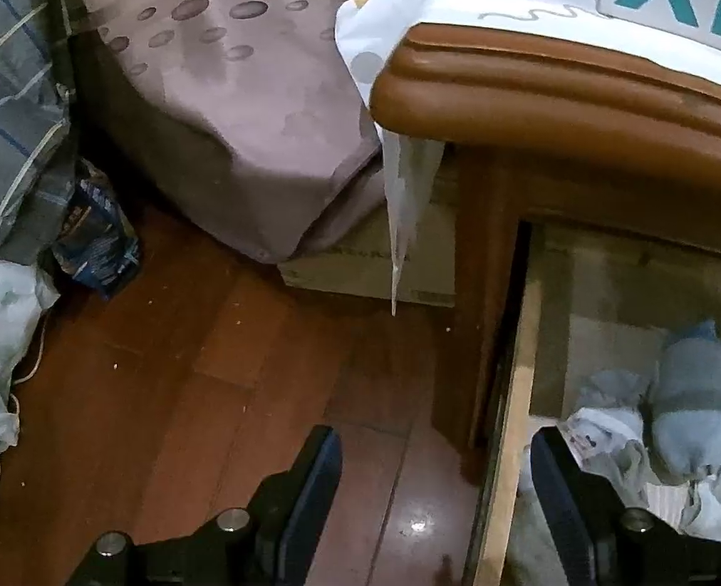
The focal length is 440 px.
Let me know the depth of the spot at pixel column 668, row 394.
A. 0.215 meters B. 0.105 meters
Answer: A
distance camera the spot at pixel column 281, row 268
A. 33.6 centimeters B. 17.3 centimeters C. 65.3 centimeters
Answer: C
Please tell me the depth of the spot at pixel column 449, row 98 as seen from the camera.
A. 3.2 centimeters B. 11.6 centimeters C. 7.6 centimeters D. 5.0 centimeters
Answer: B
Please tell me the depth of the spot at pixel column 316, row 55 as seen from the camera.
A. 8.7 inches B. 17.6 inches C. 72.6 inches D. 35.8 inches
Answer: B
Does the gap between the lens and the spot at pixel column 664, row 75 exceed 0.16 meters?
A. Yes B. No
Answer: B
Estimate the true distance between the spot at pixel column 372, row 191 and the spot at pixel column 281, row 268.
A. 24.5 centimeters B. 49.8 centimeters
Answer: A
